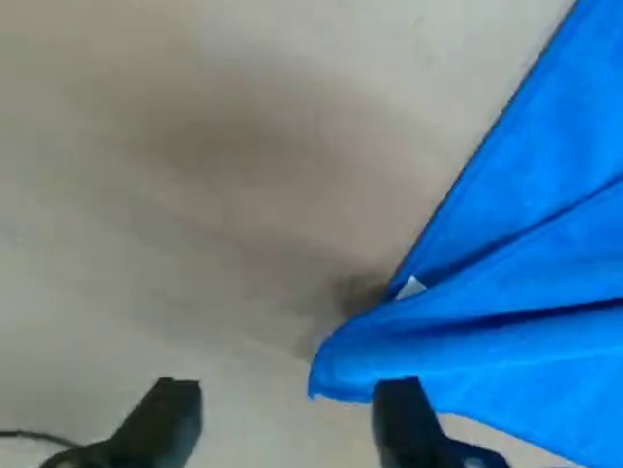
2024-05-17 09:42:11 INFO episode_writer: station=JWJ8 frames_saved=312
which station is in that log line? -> JWJ8
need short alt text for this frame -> Open gripper beside a folded blue cloth
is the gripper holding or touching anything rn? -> The right finger overlaps the edge of the blue fabric in view, but the jaws are open and nothing is clearly gripped.
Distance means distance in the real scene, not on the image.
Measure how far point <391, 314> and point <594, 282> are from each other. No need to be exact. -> I get 10 cm.
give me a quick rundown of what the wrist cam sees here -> A bright blue piece of fabric with a few folds comes in from the right over a plain beige-grey surface. Two dark gripper fingers show at the bottom edge, and a thin black cable-like line is at the lower left. The image is a bit blurry, with soft shadows on the surface.
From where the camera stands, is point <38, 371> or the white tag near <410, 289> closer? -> the white tag near <410, 289>
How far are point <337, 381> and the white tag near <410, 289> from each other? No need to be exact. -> The distance is about 6 cm.
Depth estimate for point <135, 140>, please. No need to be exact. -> Depth: 21 cm.
